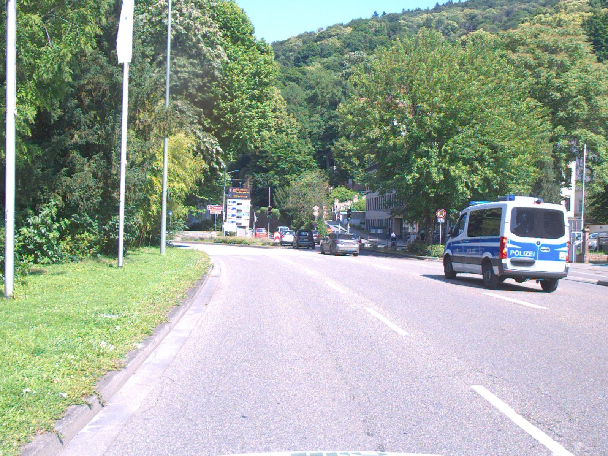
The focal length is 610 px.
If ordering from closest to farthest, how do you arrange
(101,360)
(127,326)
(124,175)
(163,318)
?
(101,360) → (127,326) → (163,318) → (124,175)

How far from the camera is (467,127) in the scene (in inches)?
1659

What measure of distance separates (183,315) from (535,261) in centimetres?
993

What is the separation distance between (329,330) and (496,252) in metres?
8.98

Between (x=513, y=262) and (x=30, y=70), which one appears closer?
(x=30, y=70)

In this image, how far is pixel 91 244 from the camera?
1997 cm

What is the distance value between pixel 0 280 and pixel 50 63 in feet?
13.6

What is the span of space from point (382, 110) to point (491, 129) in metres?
8.24

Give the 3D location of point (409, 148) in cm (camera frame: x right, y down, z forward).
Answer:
(708, -509, 4116)

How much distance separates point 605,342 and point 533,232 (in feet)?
25.2

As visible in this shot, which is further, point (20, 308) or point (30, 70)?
point (30, 70)

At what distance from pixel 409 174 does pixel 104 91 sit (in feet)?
75.5

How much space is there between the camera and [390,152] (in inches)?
1725

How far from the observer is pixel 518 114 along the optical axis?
141 feet

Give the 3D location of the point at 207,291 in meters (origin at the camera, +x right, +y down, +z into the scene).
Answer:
(-2.33, 1.46, 14.88)

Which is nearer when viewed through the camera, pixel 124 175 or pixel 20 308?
pixel 20 308

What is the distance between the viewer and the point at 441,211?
39834 millimetres

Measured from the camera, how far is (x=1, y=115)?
1201 cm

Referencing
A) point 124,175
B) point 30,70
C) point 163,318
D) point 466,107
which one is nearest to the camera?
point 163,318

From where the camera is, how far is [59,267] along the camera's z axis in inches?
691

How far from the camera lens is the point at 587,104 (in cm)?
5145

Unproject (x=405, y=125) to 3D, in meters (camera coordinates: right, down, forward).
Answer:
(6.45, -6.21, 38.92)

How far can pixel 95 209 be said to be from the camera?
20.3 m
